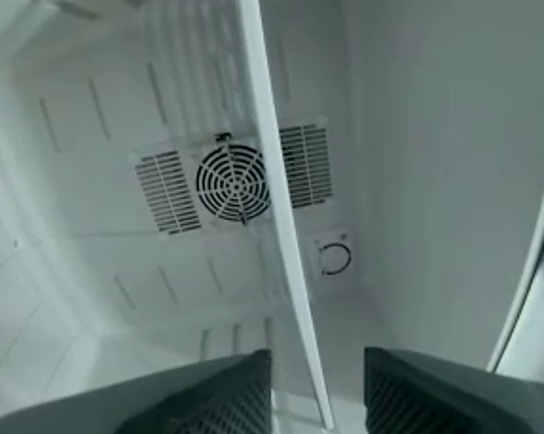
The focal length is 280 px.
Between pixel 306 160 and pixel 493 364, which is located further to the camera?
pixel 306 160

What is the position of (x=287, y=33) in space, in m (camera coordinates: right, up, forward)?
(0.010, 0.169, 0.237)

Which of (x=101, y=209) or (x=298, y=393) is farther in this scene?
(x=101, y=209)

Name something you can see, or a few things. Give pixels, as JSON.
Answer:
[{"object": "shelf", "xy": [268, 137]}]

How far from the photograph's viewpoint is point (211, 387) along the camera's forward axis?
2.99 inches

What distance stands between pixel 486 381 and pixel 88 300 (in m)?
0.443

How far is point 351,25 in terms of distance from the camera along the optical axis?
8.91 inches

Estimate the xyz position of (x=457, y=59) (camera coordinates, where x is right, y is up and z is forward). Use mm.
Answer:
(94, 83, 119)

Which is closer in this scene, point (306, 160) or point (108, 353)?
point (306, 160)

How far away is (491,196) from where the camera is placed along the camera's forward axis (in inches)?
4.82

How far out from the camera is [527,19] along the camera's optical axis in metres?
0.074

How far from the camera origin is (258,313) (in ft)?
1.210

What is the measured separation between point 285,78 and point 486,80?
18.9cm

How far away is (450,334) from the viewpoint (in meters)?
0.185

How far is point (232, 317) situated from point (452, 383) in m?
0.340

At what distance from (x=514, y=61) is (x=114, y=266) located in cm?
41.5

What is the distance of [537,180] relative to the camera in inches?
3.73

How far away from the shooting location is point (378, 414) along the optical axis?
8.7 cm
